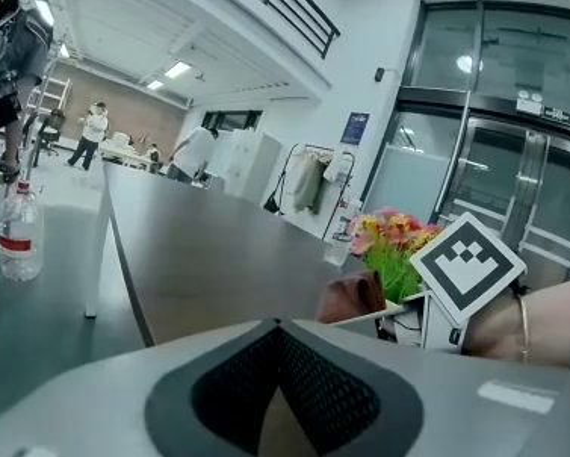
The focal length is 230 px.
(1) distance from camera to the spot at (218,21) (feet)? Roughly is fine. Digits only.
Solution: 6
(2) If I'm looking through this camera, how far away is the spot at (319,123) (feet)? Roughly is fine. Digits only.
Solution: 11
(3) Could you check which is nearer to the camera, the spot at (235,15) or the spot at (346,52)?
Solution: spot at (235,15)
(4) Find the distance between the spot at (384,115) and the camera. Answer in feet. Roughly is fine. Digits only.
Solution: 9
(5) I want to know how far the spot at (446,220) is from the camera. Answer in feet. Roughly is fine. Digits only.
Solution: 8
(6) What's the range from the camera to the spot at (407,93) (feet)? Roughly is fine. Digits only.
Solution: 8
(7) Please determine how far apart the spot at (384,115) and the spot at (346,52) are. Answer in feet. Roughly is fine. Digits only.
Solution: 5
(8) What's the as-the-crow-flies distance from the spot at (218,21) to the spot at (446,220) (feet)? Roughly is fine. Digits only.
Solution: 11
